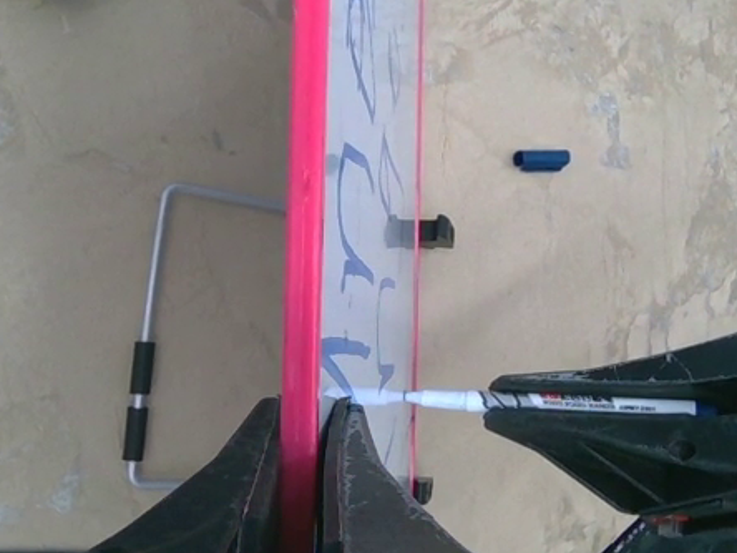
I need to know: is the surface at (x=643, y=309) nearer the camera than the surface at (x=19, y=289) is? (Y/N) N.
Find the distance between the surface at (x=72, y=336) and the surface at (x=643, y=309). In cm, please. Answer in a sentence. Measured in 3D, the distance from the surface at (x=72, y=336) to the surface at (x=643, y=309) is 40.0 centimeters.
Is the distance from the camera to the surface at (x=72, y=336) greater than the distance to the surface at (x=649, y=37)? (Y/N) N.
How far away does the surface at (x=550, y=480) sit from the point where this was shot, in cm? Answer in a sentence. The photo places the surface at (x=550, y=480) at a depth of 48.7 centimeters.
How far does the surface at (x=654, y=65) lie from the point of view of this shot, in cm? Answer in a sentence. From the lens, the surface at (x=654, y=65) is about 55.1 centimeters away.
Say the depth of the surface at (x=200, y=141). In cm, please. Answer in a sentence. Seen from the camera, the surface at (x=200, y=141) lies at a depth of 37.4 centimeters.
